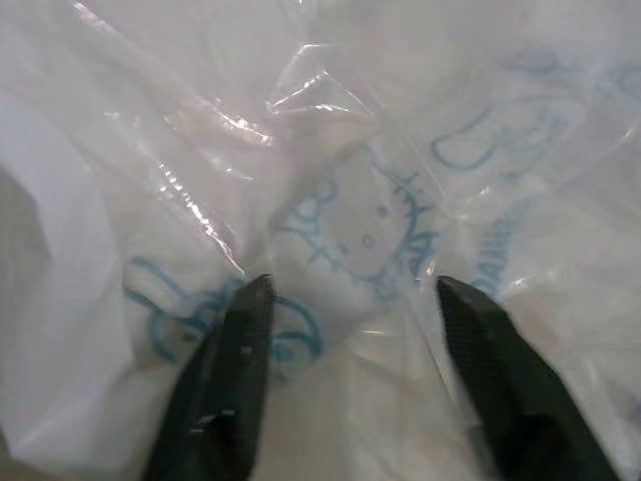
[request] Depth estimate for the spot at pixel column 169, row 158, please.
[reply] Around 109 millimetres
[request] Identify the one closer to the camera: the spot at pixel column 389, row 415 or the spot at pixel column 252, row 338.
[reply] The spot at pixel column 252, row 338
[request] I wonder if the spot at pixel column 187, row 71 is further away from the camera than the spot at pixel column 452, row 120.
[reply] Nope
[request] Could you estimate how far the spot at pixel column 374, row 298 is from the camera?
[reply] Around 117 millimetres
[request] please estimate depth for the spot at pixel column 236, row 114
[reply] Around 122 millimetres
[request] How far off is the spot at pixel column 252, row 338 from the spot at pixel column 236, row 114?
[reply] Around 71 millimetres
